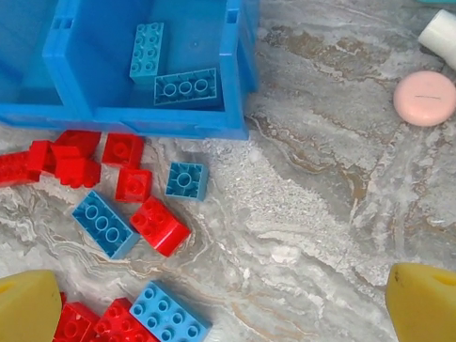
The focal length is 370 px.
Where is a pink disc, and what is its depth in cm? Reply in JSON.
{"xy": [425, 100], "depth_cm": 30.5}
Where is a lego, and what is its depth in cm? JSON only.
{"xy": [164, 231], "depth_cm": 32.6}
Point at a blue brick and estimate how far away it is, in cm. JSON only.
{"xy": [165, 316], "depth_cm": 30.4}
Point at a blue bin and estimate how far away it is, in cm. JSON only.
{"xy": [27, 48], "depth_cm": 44.8}
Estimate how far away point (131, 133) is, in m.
0.362
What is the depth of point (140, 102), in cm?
39.2
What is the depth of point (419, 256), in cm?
28.9
